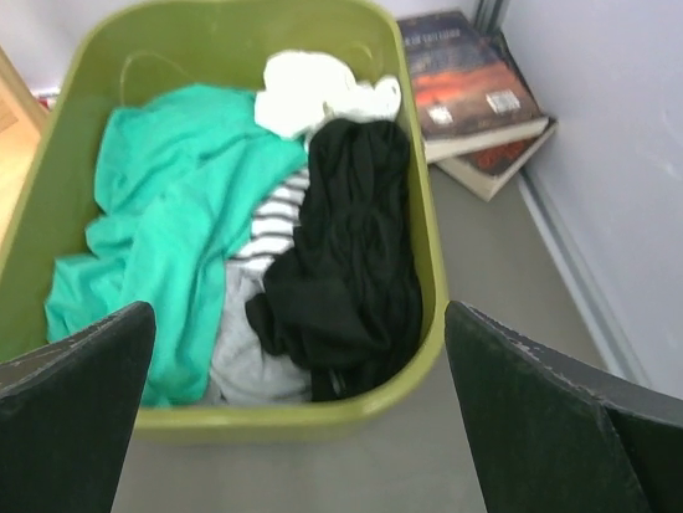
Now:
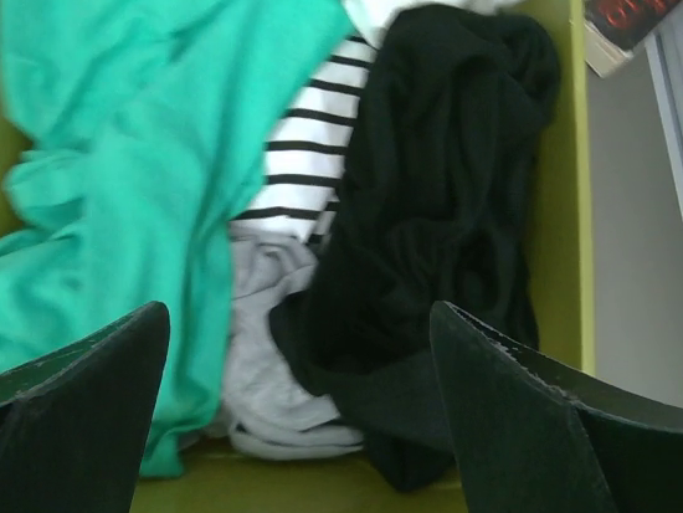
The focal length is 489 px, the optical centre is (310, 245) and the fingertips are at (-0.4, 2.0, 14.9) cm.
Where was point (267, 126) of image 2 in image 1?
[253, 203]
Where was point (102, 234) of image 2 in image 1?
[141, 256]
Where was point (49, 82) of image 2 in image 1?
[122, 181]
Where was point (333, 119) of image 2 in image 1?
[294, 204]
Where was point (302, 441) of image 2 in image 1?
[269, 408]
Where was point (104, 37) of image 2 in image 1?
[159, 158]
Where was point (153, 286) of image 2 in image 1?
[169, 287]
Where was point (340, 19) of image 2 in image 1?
[302, 155]
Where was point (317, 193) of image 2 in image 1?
[282, 243]
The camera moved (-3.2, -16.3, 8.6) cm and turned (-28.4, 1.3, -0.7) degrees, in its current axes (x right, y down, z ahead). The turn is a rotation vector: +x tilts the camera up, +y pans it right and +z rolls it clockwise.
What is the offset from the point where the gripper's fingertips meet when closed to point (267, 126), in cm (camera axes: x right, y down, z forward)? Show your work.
Match in image 1: (253, 203)
Lens distortion: small
With the camera's turn undone = (253, 203) rotated by (28.4, -1.3, 0.7) degrees = (232, -78)
Parallax in y = -78 − 126 = -204 px
Pixels from centre = -78 − 245 = -323 px
Depth = (focal length × move down − pixels from centre × move ahead) / parallax = (489 × (-16.3) − (-323) × 8.6) / (-204) = (-7970.7 − (-2777.8)) / (-204) = -5192.9 / (-204) = 25.5 cm
Right of the camera = (x − centre x) × depth / focal length = (267 − 310) × 25.5 / 489 = -2.2 cm
Down from the camera = (y − centre y) × depth / focal length = (126 − 245) × 25.5 / 489 = -6.2 cm
From the fingertips = (right, down, depth) − fingertips = (-2.2, -6.2, 25.5) − (-0.4, 2.0, 14.9) = (-1.8, -8.2, 10.6) cm
If I closed now, would that point be between the fingertips? no
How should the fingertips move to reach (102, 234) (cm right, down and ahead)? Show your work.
Match in image 1: (141, 256)
Lens distortion: small
With the camera's turn undone = (141, 256) rotated by (28.4, -1.3, 0.7) degrees = (108, -9)
Parallax in y = -9 − 234 = -243 px
Pixels from centre = -9 − 245 = -254 px
Depth = (focal length × move down − pixels from centre × move ahead) / parallax = (489 × (-16.3) − (-254) × 8.6) / (-243) = (-7970.7 − (-2184.4)) / (-243) = -5786.3 / (-243) = 23.8 cm
Right of the camera = (x − centre x) × depth / focal length = (102 − 310) × 23.8 / 489 = -10.1 cm
Down from the camera = (y − centre y) × depth / focal length = (234 − 245) × 23.8 / 489 = -0.5 cm
From the fingertips = (right, down, depth) − fingertips = (-10.1, -0.5, 23.8) − (-0.4, 2.0, 14.9) = (-9.7, -2.5, 8.9) cm
If I closed now, would that point be between the fingertips? no
